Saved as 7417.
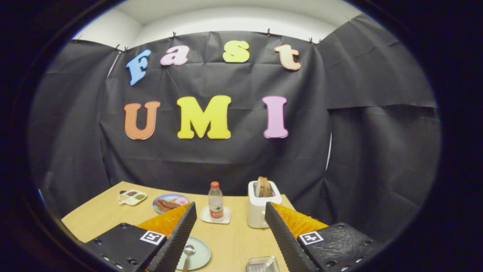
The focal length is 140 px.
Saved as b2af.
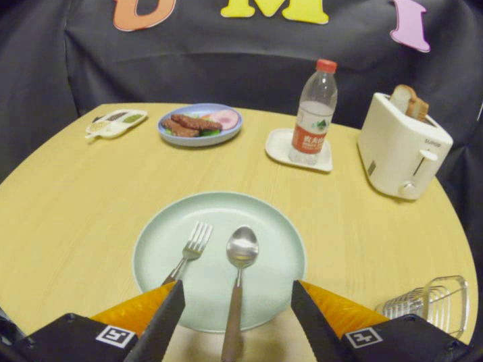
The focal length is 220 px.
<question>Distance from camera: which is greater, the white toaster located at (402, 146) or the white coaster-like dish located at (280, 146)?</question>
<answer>the white coaster-like dish</answer>
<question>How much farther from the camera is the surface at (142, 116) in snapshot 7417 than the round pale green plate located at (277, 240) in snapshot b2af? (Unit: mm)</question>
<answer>543 mm</answer>
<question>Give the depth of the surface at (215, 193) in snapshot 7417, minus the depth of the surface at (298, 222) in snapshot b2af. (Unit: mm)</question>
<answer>160 mm</answer>
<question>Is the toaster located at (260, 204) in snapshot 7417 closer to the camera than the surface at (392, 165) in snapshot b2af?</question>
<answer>no</answer>
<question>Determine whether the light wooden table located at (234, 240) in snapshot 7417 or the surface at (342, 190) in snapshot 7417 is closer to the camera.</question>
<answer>the light wooden table located at (234, 240) in snapshot 7417</answer>
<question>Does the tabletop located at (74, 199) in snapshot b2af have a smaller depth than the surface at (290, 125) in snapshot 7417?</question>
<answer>yes</answer>
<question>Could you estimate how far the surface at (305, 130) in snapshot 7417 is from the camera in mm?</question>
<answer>874 mm</answer>
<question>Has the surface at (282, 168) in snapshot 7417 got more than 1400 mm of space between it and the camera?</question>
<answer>no</answer>
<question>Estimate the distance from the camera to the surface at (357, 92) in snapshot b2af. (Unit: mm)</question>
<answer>604 mm</answer>
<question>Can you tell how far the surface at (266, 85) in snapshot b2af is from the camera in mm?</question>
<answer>664 mm</answer>
